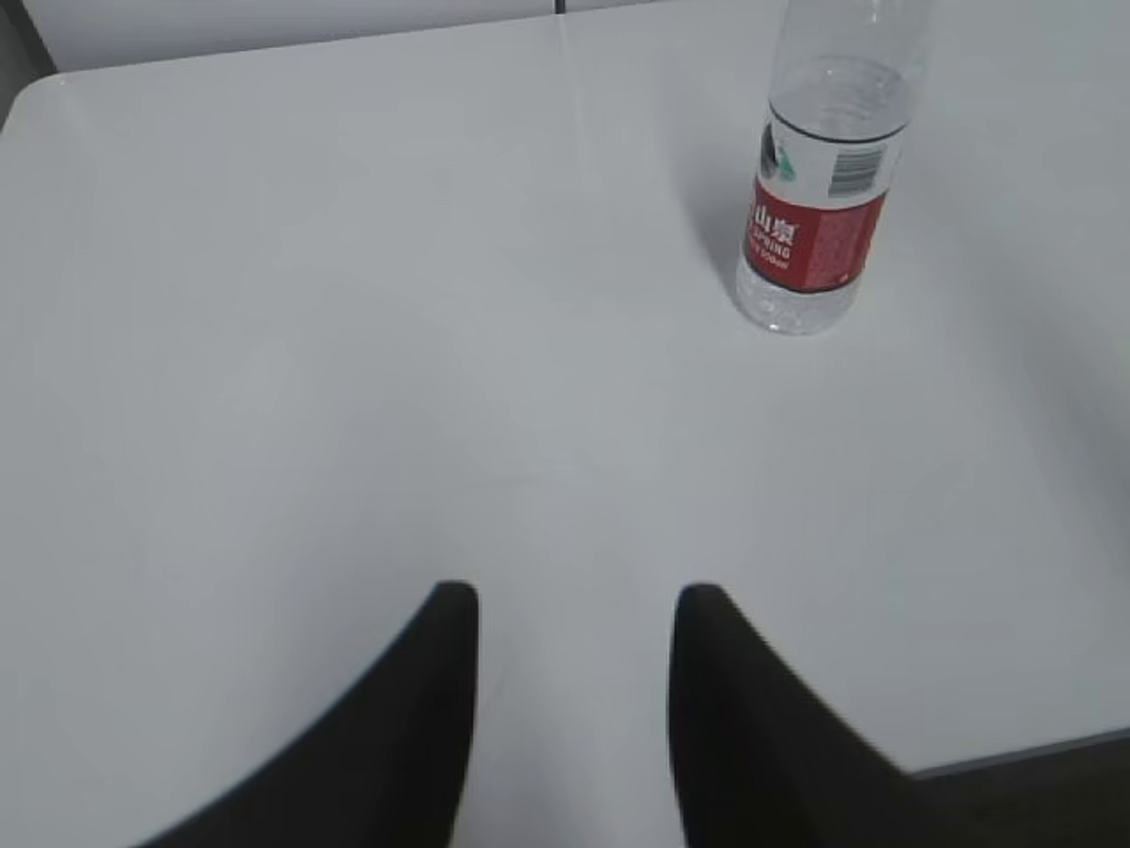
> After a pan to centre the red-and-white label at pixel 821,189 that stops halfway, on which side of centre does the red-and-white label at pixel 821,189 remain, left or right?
right
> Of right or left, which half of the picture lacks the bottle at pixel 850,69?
left
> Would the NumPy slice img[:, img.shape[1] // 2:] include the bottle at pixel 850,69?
yes
